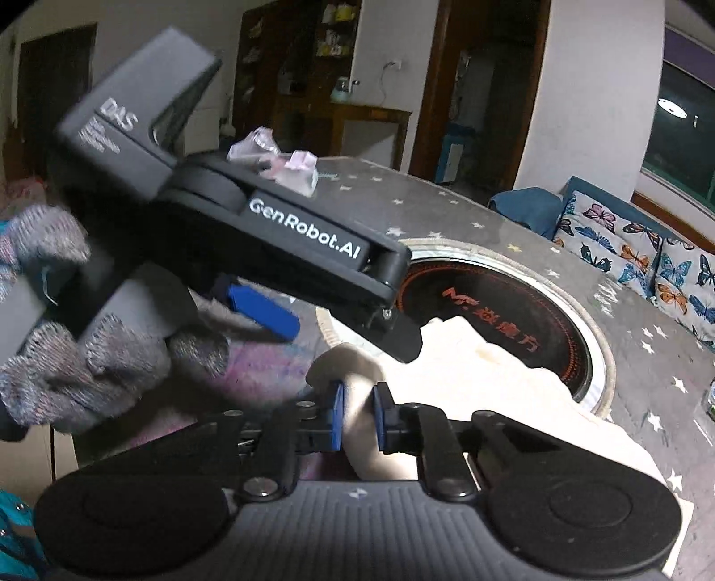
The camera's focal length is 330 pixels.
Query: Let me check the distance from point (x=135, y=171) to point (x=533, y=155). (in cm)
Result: Approximately 232 cm
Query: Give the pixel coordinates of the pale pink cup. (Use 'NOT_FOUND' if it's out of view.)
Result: NOT_FOUND
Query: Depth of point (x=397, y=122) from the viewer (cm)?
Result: Approximately 230 cm
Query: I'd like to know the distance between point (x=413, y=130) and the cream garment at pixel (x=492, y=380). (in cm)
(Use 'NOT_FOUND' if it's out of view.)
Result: Approximately 264 cm
